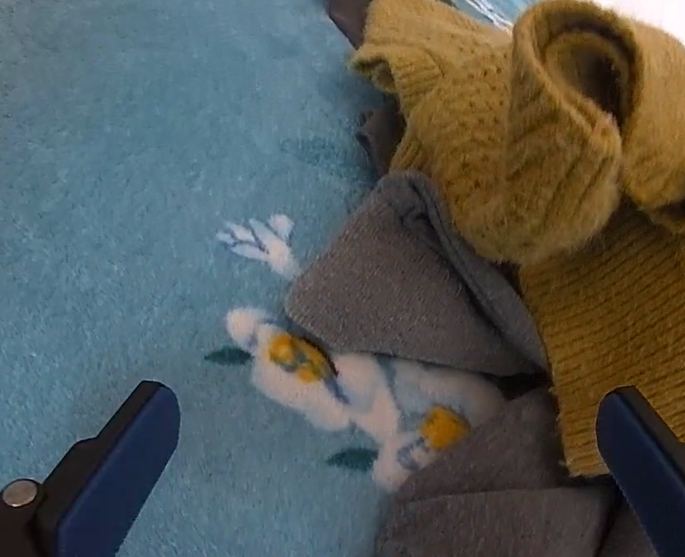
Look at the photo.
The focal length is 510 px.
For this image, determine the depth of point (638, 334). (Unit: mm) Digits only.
160
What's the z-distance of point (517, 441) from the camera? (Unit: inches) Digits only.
6.7
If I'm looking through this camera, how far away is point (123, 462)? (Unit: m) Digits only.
0.083
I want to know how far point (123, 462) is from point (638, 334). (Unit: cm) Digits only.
16.5
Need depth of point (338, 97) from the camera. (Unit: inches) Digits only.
10.8
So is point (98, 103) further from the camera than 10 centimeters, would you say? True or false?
true
